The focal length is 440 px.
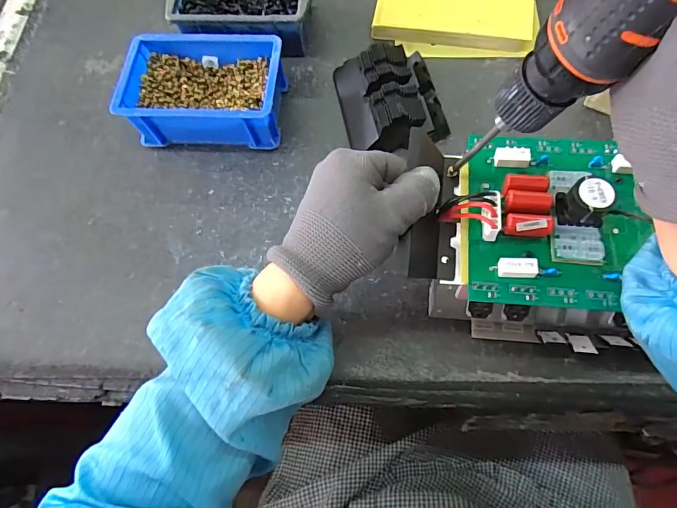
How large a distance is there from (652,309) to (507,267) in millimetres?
81

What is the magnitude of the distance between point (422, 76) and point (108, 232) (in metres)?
0.340

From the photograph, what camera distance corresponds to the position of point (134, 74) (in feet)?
1.399

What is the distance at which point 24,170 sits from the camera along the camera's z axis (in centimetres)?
43.9

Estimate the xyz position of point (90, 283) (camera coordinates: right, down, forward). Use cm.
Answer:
(-21.4, 2.5, 39.2)

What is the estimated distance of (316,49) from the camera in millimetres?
485

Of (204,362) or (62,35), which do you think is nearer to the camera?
(204,362)

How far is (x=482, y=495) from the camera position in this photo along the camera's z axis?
1.514ft

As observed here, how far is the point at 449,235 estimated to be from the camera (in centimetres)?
29.1

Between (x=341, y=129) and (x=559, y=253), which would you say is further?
(x=341, y=129)

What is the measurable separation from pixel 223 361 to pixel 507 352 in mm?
223

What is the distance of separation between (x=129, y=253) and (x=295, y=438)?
275mm

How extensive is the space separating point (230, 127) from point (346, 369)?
24.3 cm

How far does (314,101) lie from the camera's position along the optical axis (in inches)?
18.03

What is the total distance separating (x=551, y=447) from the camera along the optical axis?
1.668 feet

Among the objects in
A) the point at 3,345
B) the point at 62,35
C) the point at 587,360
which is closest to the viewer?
the point at 587,360

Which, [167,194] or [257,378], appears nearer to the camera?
[257,378]

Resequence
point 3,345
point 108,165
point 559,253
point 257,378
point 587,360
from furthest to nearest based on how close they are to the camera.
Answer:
point 108,165 > point 3,345 > point 587,360 > point 559,253 > point 257,378

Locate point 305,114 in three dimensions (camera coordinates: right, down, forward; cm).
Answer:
(-3.3, -14.5, 45.2)

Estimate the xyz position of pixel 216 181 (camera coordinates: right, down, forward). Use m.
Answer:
(-0.117, -0.070, 0.426)

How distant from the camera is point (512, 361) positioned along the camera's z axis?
338 millimetres

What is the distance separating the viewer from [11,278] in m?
0.398

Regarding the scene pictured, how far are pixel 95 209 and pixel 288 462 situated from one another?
33.2 cm
